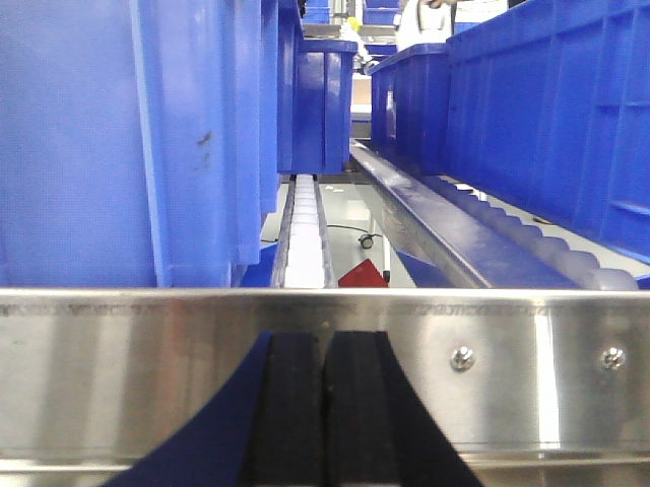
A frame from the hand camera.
The real-world distance between pixel (163, 307) and pixel (351, 52) is approximately 0.579 metres.
Relative to the camera, the steel rail at (508, 355) sits at a depth of 0.206 metres.
Pixel (298, 137) lies at roughly 0.694 metres from the camera.
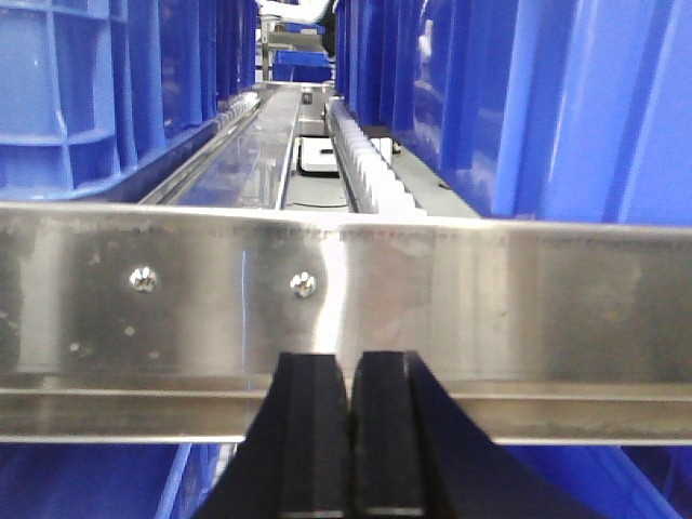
The real-world distance between the steel rail at (487, 293) and the blue bin wall at (584, 108) is approximately 0.083 metres.
Relative to the camera, the blue bin wall at (584, 108) sits at a depth of 0.213 metres.
Pixel (150, 300) lies at roughly 0.203 metres from the camera.
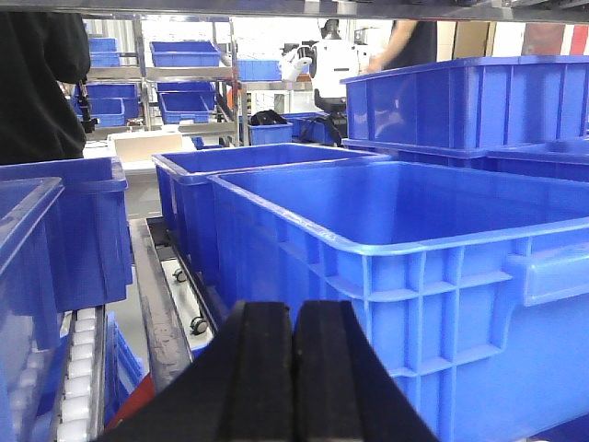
The real-world distance between the ribbed crate at (433, 277) and pixel (262, 260) is approximately 0.188 metres.
Relative to the camera, the ribbed crate at (433, 277) sits at a depth of 0.265 metres.
Pixel (262, 260) lies at roughly 0.420 metres from the camera.
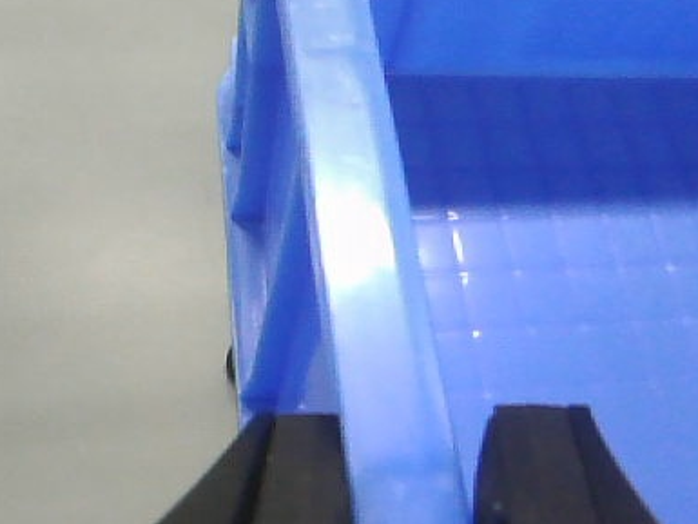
The real-world distance between pixel (439, 205) and the blue bin at (695, 321) is approximately 0.104 metres.
Relative to the camera, pixel (510, 149) sits at a depth of 0.333 metres.
The blue bin at (695, 321) lies at roughly 0.319 metres from the camera.
